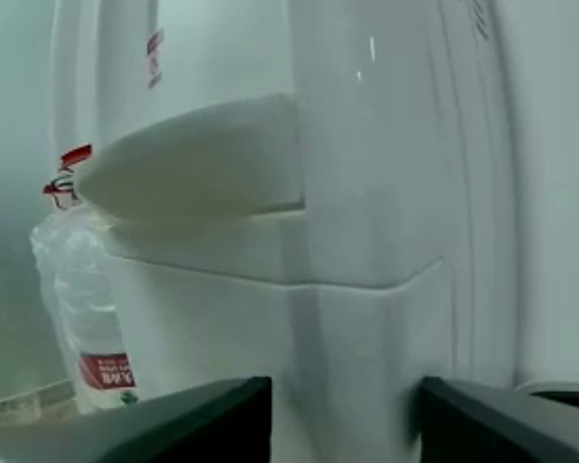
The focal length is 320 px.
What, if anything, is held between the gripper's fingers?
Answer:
Nothing; the fingers are open and apart.
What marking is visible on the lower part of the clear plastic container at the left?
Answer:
A red label with white characters.
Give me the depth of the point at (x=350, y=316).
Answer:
0.092 meters, roughly.
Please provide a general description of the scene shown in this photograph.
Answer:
The photograph shows a close view of a glossy white appliance or fixture with a protruding, rounded part on its front. To the left stands a clear plastic container with red markings, beside a pale greenish surface. Two dark gripper fingers extend into the view from the lower edge.
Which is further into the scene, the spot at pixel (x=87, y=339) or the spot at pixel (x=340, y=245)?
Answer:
The spot at pixel (x=87, y=339).
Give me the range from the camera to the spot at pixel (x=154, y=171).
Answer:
Depth: 0.123 meters.
